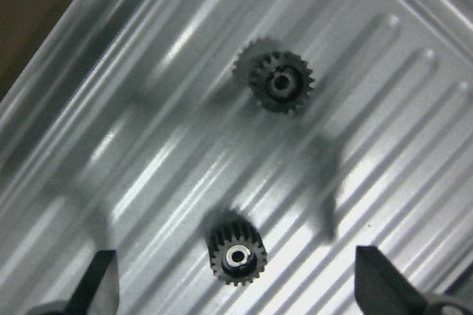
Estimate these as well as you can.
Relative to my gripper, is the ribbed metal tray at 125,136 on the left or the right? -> Should be left.
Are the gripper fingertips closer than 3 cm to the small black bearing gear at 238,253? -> Yep.
